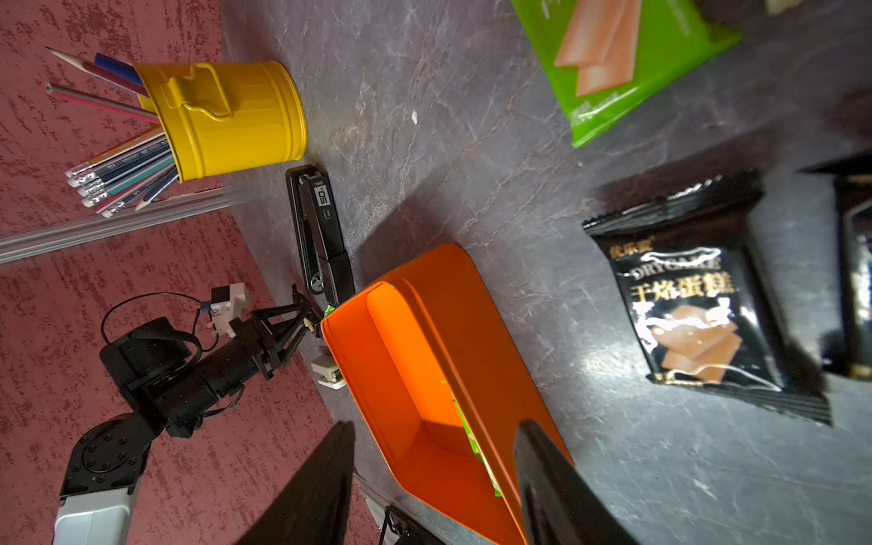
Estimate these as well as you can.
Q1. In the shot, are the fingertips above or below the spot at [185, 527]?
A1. above

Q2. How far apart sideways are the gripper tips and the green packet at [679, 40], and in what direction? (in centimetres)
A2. 7.5 cm right

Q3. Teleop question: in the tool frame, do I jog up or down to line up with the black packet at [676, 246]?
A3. up

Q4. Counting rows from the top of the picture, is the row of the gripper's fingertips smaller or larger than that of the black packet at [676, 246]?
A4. larger

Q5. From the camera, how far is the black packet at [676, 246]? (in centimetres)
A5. roughly 11.2 cm

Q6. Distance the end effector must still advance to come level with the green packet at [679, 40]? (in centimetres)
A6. roughly 5.0 cm

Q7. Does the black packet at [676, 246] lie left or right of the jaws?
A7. right

